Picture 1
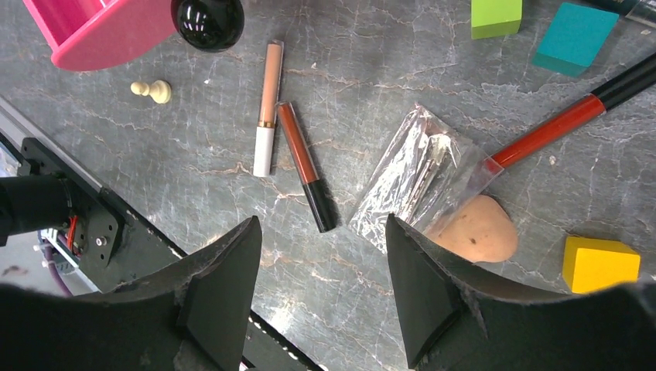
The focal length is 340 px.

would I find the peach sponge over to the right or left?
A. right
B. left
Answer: A
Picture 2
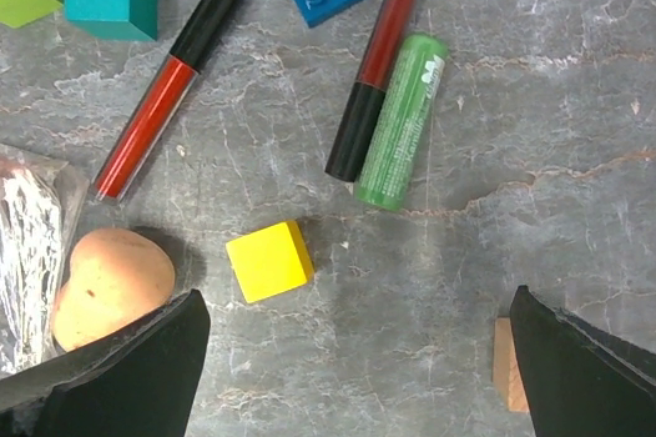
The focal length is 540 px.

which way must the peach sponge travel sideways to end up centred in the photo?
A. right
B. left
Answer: A
